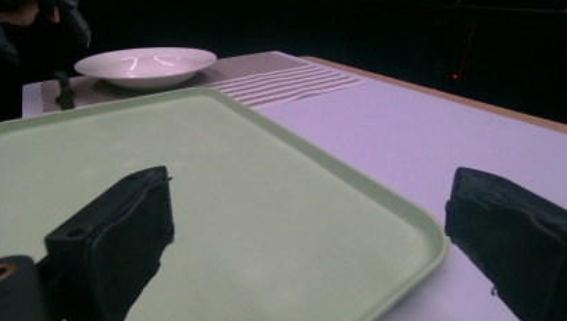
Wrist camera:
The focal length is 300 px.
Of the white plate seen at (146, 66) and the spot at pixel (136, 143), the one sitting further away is the white plate seen at (146, 66).
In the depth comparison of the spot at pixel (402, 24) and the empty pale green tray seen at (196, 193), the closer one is the empty pale green tray seen at (196, 193).
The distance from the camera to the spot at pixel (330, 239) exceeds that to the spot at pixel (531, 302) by 13.1 cm.
